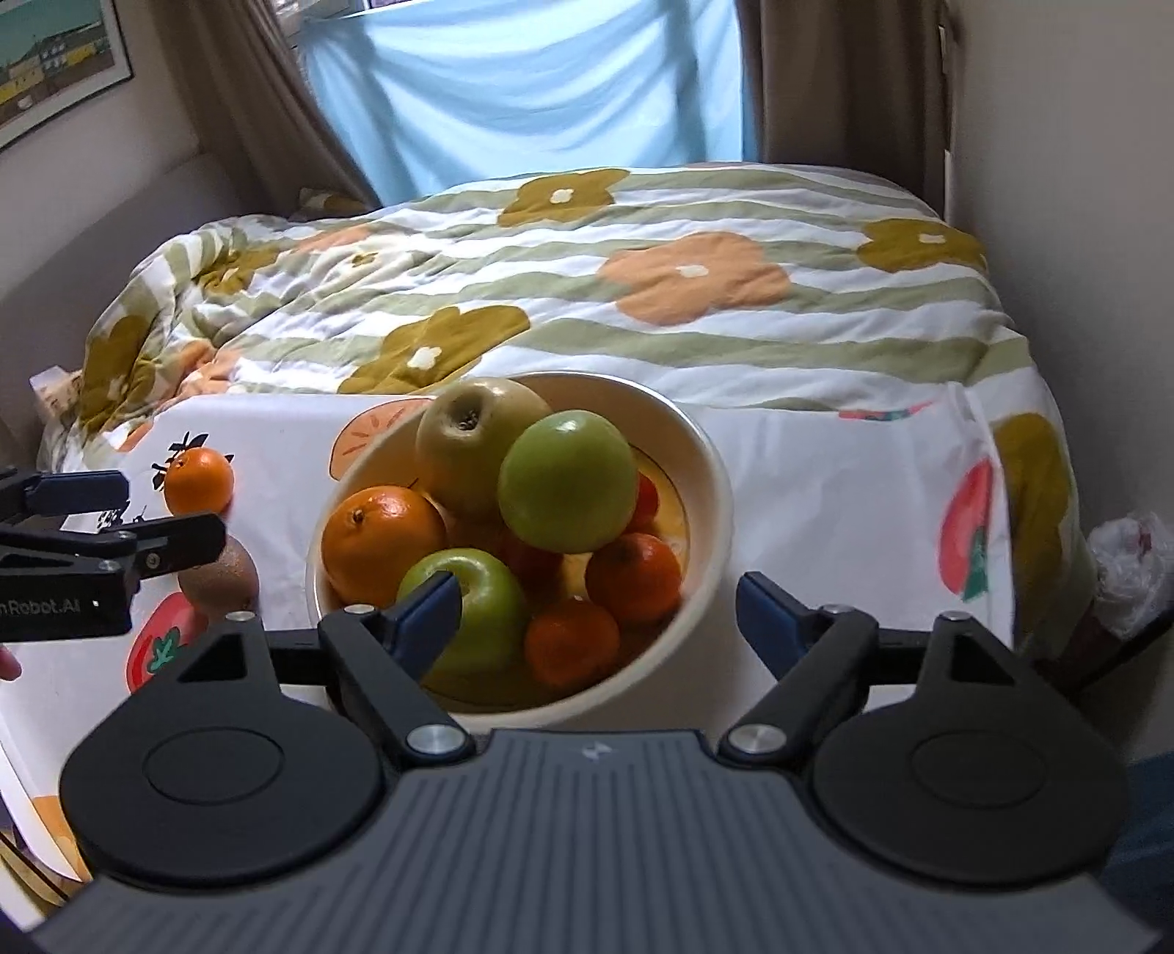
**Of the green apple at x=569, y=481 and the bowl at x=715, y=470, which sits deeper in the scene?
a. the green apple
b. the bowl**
b

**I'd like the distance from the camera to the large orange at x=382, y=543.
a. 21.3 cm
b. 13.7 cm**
a

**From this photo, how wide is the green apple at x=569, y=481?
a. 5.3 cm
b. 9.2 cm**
a

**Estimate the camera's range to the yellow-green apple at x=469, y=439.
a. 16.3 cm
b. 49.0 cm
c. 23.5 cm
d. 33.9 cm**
c

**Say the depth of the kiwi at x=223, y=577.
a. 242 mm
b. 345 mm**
a

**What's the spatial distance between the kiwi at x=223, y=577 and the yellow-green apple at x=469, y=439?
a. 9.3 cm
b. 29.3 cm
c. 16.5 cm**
c

